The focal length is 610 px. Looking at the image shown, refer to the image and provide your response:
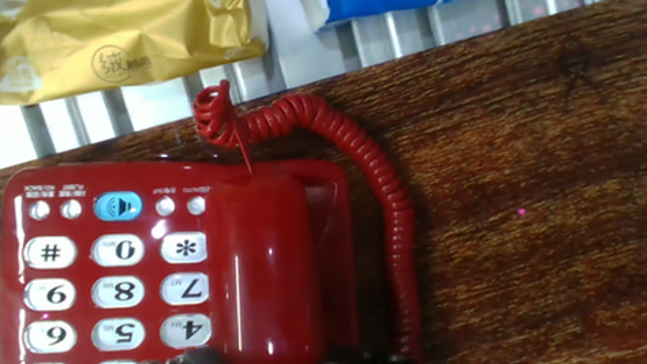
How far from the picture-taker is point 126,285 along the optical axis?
0.905ft

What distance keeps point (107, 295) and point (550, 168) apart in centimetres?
22.7

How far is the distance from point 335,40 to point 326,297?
0.13 m

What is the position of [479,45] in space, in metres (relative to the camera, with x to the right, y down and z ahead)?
(0.077, -0.068, 0.313)

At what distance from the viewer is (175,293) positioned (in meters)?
0.28

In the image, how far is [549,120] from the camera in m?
0.32

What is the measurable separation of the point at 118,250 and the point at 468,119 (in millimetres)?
183

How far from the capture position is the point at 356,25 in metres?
0.31

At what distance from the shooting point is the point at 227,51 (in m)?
0.28

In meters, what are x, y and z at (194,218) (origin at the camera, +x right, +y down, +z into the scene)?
(-0.060, 0.017, 0.283)

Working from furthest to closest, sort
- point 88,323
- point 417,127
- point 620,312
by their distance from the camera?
1. point 620,312
2. point 417,127
3. point 88,323

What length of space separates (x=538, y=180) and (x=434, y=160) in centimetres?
5.5

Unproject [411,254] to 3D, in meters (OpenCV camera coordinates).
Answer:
(0.045, 0.037, 0.317)

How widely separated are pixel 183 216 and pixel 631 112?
0.23 metres

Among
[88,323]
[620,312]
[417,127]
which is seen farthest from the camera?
[620,312]

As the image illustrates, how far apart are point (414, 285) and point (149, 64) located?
17.0 cm

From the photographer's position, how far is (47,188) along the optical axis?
278 millimetres

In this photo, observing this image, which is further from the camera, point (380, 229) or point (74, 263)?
point (380, 229)

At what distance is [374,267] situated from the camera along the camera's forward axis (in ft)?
1.06

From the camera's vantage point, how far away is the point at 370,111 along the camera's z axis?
0.31m

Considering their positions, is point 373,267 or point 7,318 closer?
point 7,318

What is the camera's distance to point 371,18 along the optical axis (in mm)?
308

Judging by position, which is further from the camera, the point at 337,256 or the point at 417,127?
the point at 417,127
